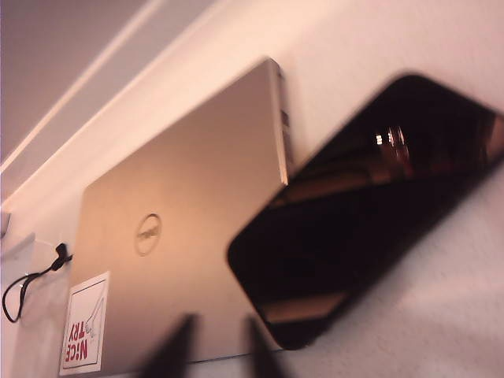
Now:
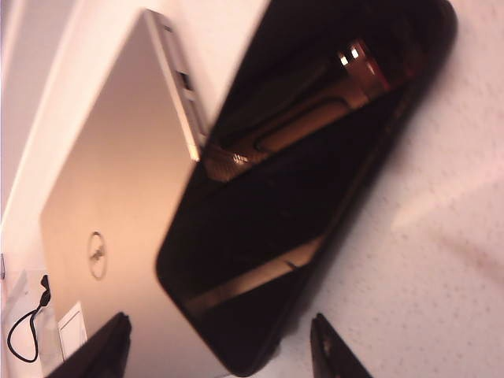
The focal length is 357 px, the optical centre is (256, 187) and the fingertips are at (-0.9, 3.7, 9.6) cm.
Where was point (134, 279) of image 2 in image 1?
[184, 261]
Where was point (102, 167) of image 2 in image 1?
[181, 163]
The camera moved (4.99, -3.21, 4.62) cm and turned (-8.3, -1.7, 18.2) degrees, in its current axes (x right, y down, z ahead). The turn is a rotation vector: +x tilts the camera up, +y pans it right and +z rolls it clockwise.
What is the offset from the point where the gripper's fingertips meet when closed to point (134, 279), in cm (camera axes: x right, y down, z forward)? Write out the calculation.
Same point in image 1: (184, 261)
Lens distortion: small
With the camera's turn undone = (184, 261) rotated by (8.3, 1.7, -18.2) degrees = (214, 225)
Shift in x = 214 - 134 = 80 px
Pixels from centre = 214 - 256 = -42 px
Depth = (focal length * move right - pixels from centre * move ahead) / shift = (357 * 4.99 - (-42) * 4.62) / 80 = (1781.43 - (-194.04)) / 80 = 1975.47 / 80 = 24.7 cm
Right of the camera = (x - centre x) * depth / focal length = (134 - 256) * 24.7 / 357 = -8.4 cm
Down from the camera = (y - centre y) * depth / focal length = (279 - 187) * 24.7 / 357 = 6.4 cm
From the fingertips = (right, down, depth) - fingertips = (-8.4, 6.4, 24.7) - (-0.9, 3.7, 9.6) = (-7.5, 2.7, 15.1) cm
Would closing now pinch that exact spot? no
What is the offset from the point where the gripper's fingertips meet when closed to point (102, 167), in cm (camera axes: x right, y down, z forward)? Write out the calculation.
Same point in image 1: (181, 163)
Lens distortion: small
With the camera's turn undone = (181, 163) rotated by (8.3, 1.7, -18.2) degrees = (179, 135)
Shift in x = 179 - 102 = 77 px
Pixels from centre = 179 - 256 = -77 px
Depth = (focal length * move right - pixels from centre * move ahead) / shift = (357 * 4.99 - (-77) * 4.62) / 77 = (1781.43 - (-355.74)) / 77 = 2137.17 / 77 = 27.8 cm
Right of the camera = (x - centre x) * depth / focal length = (102 - 256) * 27.8 / 357 = -12.0 cm
Down from the camera = (y - centre y) * depth / focal length = (167 - 187) * 27.8 / 357 = -1.6 cm
From the fingertips = (right, down, depth) - fingertips = (-12.0, -1.6, 27.8) - (-0.9, 3.7, 9.6) = (-11.1, -5.3, 18.2) cm
Would closing now pinch that exact spot? no
